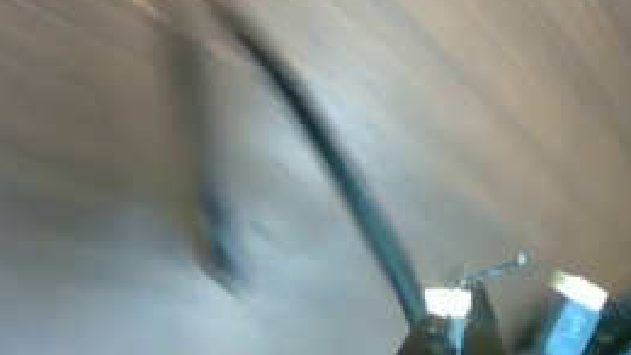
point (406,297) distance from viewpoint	43.2 centimeters
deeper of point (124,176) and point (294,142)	point (294,142)
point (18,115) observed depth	25.2 centimeters
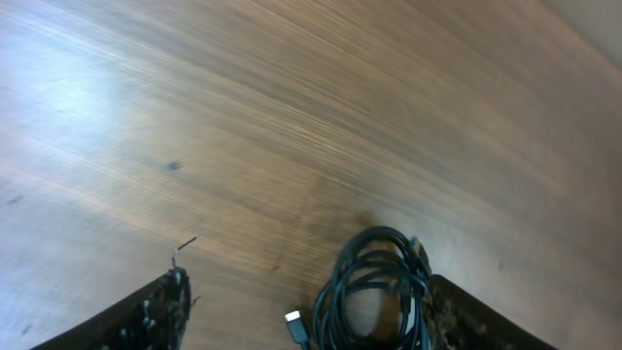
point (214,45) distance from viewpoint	25.0 centimeters
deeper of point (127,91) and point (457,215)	point (457,215)
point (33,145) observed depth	21.8 centimeters
